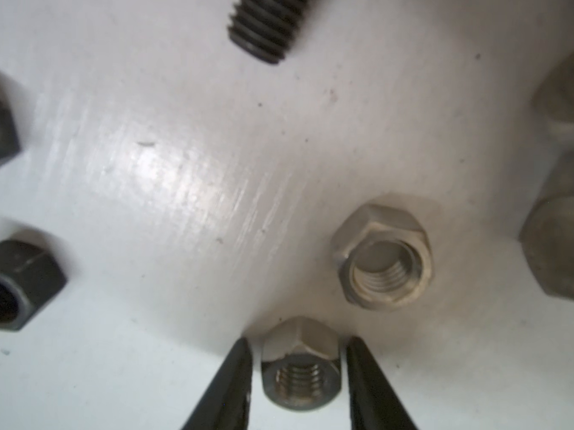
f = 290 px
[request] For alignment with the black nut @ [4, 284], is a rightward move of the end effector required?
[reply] No
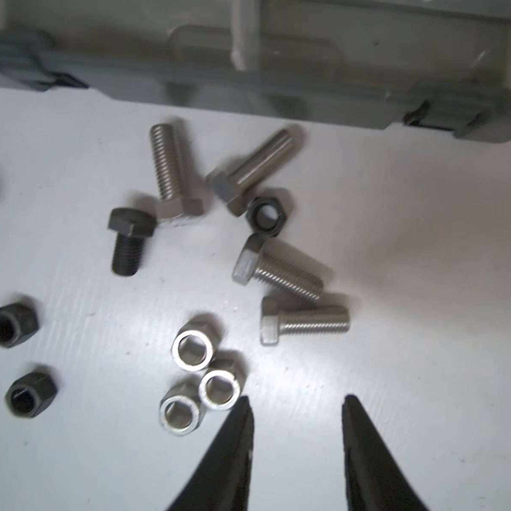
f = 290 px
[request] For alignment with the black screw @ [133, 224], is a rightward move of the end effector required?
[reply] No
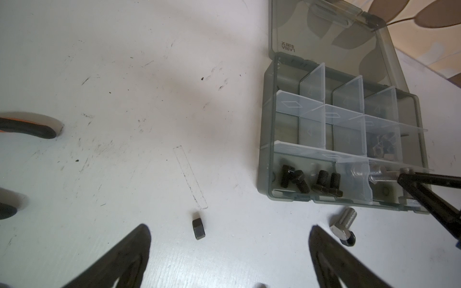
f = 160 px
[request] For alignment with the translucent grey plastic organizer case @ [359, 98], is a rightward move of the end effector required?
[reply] Yes
